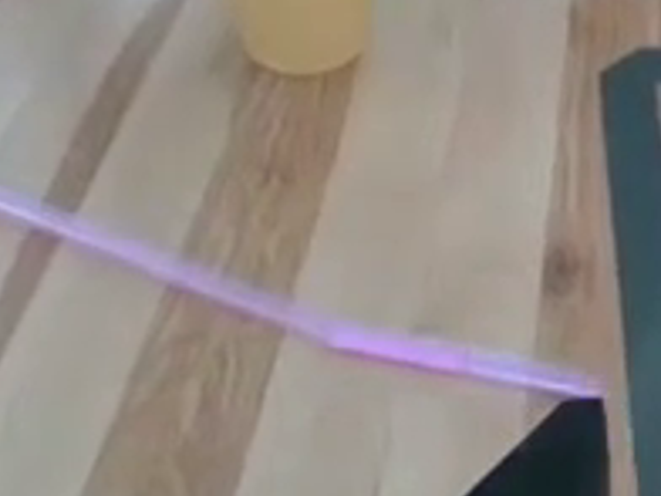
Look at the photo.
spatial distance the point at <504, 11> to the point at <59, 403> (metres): 0.27
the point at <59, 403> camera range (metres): 0.38
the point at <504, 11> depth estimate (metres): 0.51
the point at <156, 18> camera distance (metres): 0.53
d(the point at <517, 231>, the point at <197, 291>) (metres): 0.12
